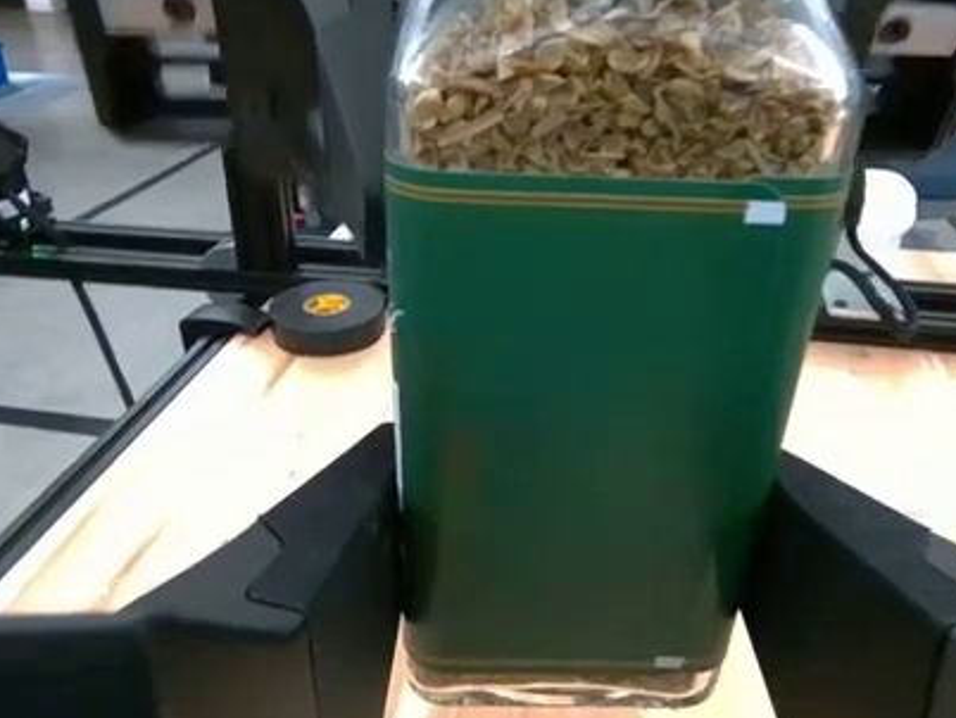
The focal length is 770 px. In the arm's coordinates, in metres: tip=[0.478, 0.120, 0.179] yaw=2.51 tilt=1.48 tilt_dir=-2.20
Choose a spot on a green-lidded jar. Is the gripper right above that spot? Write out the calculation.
Green-lidded jar: at (624, 84)
Going straight down, the gripper lands: below the image
Error right in the image ≈ 0.001 m
Error up in the image ≈ -0.023 m, after correcting for the viewing angle (in raw pixels, the point is above the landing spot)
Image right, in the arm's axes = (cos(yaw), sin(yaw)) = (cos(2.51), sin(2.51)) = (-0.807, 0.590)
Image up, in the arm's axes = (-sin(yaw), cos(yaw)) = (-0.590, -0.807)
Move = error right · image right + error up · image up = 0.001 · (-0.807, 0.590) + (-0.023) · (-0.590, -0.807) = (0.013, 0.019) m
New position = tip + move = (0.478, 0.120) + (0.013, 0.019) = (0.491, 0.139) m
Distance to move = √(0.013² + 0.019²) = 0.023 m
Lined up (within 0.02 m)? 0.023 ≥ 0.02, so no
